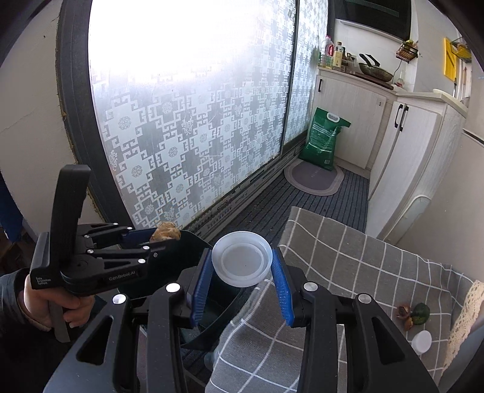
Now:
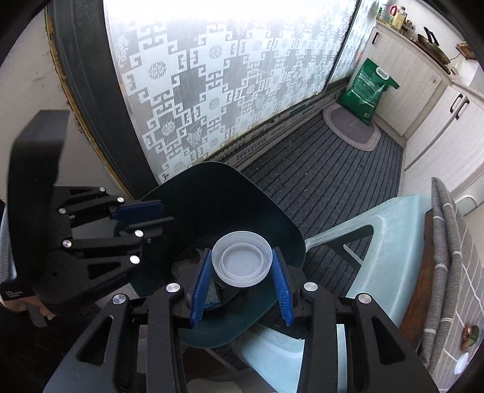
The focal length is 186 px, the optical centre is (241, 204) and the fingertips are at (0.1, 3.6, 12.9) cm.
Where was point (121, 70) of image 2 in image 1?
[115, 172]
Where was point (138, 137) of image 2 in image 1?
[129, 215]
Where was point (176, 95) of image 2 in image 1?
[151, 186]
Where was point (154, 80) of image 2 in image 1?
[136, 178]
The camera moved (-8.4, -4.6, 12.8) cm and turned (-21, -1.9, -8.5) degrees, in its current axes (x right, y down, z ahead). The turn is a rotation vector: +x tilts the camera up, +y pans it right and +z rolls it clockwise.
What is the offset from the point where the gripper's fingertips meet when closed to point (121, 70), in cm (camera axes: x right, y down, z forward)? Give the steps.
In image 1: (115, 172)
Lens distortion: too large to triangulate
Depth by eye ~ 14.8 cm
Right of the camera ~ -14.9 cm
Down from the camera ~ -16.7 cm
From the fingertips = (right, down, depth) - fingertips = (-14.9, -16.7, 14.8) - (0.1, 3.6, 12.9) = (-15.0, -20.3, 1.9) cm
Between the fingers? no
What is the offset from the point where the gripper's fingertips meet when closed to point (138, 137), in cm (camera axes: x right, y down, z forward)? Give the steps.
In image 1: (129, 215)
Lens distortion: too large to triangulate
Depth by eye ~ 25.3 cm
Right of the camera ~ -16.7 cm
Down from the camera ~ -10.9 cm
From the fingertips = (right, down, depth) - fingertips = (-16.7, -10.9, 25.3) - (0.1, 3.6, 12.9) = (-16.8, -14.5, 12.4) cm
Between the fingers? no
